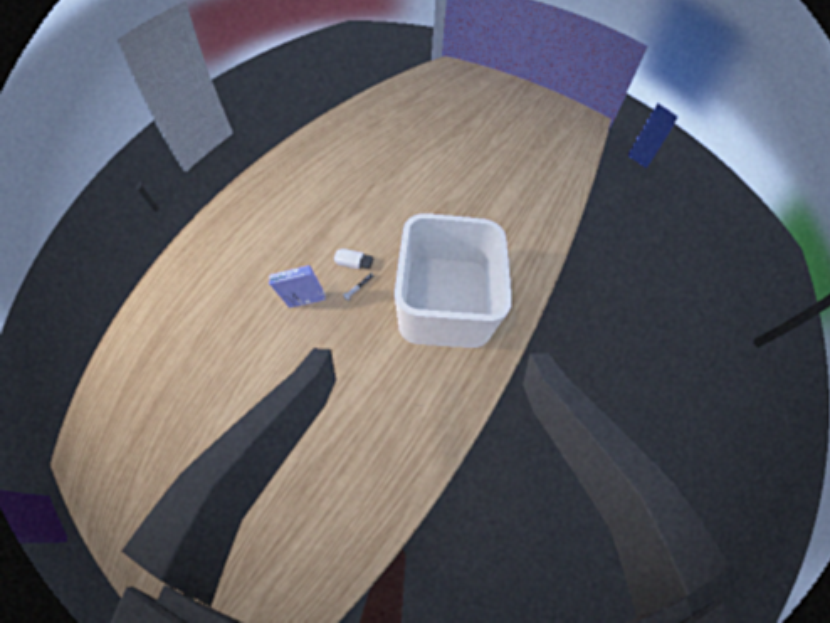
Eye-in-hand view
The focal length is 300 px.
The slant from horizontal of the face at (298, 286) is 89 degrees.
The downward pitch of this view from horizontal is 66 degrees.
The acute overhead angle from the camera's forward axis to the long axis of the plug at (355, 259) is 76 degrees.
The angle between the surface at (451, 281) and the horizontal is 0 degrees.
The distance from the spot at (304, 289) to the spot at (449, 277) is 8 in.
